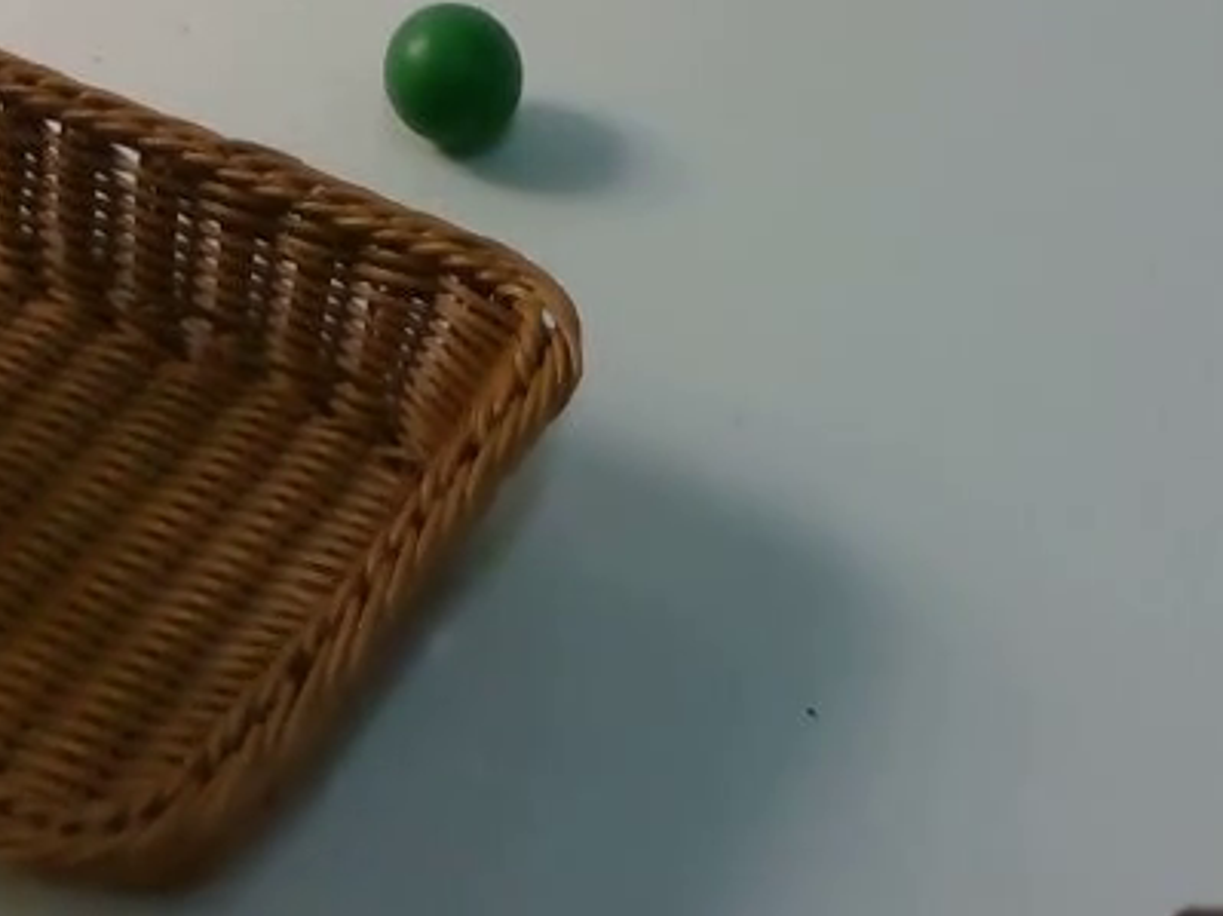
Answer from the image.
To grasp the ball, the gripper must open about 43 millimeters.
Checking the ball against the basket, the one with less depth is the basket.
